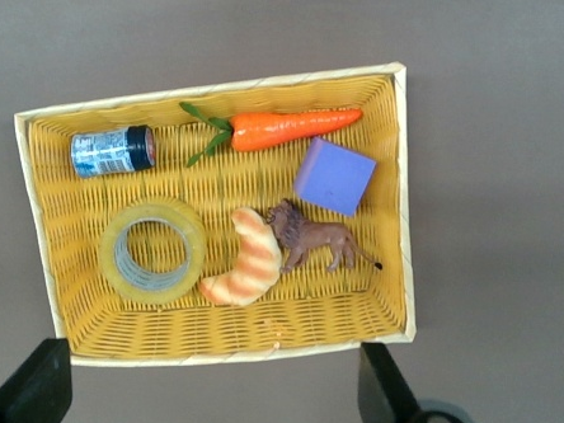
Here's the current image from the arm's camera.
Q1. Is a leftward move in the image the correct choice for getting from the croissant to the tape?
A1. Yes.

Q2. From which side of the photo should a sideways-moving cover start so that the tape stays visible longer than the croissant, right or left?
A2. Right.

